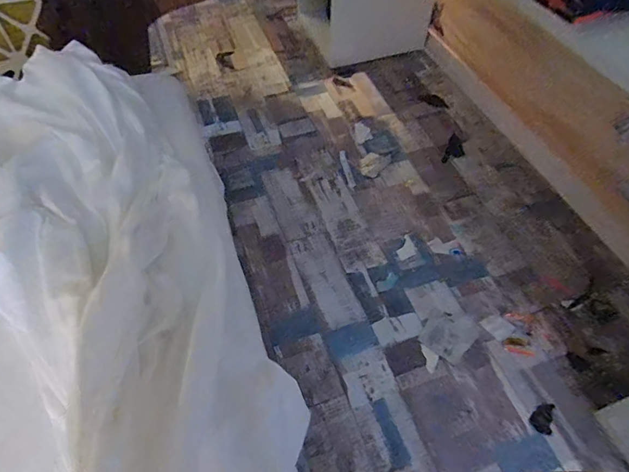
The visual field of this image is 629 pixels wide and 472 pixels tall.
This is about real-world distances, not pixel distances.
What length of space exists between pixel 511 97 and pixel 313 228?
1296 millimetres

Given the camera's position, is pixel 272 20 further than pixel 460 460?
Yes

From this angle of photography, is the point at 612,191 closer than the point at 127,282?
No

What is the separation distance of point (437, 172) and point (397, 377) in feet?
3.18

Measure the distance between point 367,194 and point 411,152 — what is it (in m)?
0.32

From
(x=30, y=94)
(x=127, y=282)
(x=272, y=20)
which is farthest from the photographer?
(x=272, y=20)

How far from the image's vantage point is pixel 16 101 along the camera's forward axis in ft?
3.76

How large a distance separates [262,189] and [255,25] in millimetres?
1303

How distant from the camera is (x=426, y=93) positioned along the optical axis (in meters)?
2.32

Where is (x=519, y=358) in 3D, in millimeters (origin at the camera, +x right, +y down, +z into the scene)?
(659, 394, 1372)

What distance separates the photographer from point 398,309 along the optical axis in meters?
1.48

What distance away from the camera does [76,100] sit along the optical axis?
1140mm

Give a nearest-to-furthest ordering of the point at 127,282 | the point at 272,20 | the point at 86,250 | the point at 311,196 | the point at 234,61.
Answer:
the point at 127,282, the point at 86,250, the point at 311,196, the point at 234,61, the point at 272,20

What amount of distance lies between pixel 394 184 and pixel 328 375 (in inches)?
36.13

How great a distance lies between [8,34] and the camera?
188.7cm

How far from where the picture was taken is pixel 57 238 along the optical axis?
34.11 inches

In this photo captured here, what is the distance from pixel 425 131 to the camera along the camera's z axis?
83.44 inches

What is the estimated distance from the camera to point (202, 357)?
2.371 ft

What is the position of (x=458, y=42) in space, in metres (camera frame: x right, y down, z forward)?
(0.720, -0.972, 2.107)

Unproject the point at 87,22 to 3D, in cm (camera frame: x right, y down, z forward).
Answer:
(-108.4, -101.6, 197.4)

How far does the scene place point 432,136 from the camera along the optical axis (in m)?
2.12

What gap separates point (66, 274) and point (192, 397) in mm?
386

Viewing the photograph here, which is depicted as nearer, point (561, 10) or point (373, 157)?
point (561, 10)
